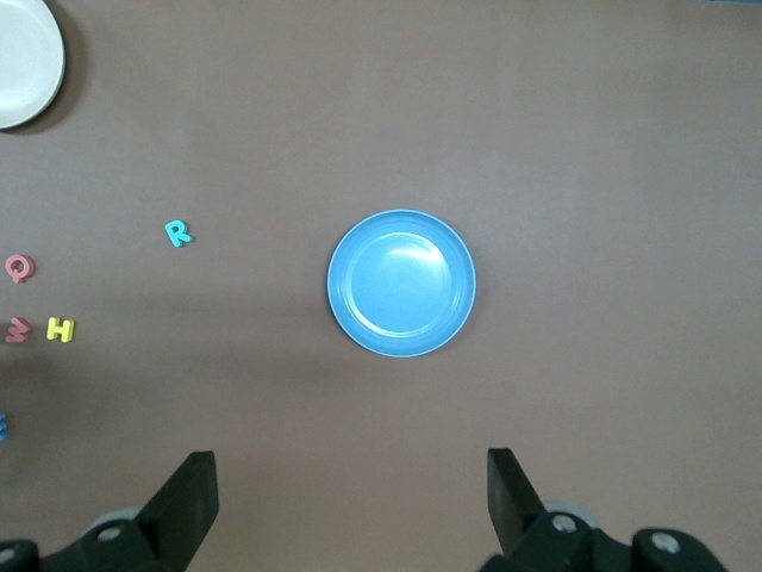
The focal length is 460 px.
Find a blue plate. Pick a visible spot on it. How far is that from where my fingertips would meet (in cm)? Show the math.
Where the fingertips would meet: pixel (353, 455), depth ≈ 16.4 cm
Blue plate: pixel (400, 271), depth ≈ 62.6 cm
Ahead = object depth - fingertip depth = 62.6 - 16.4 = 46.2 cm
Right of the fingertips ≈ 3.4 cm
Down from the fingertips ≈ -8.3 cm
Total distance = √(ahead² + right² + down²) = √(46.2² + 3.4² + (-8.3)²) = 47.1 cm
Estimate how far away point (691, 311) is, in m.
0.633
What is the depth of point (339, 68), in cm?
61.5
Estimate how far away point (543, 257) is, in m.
0.630
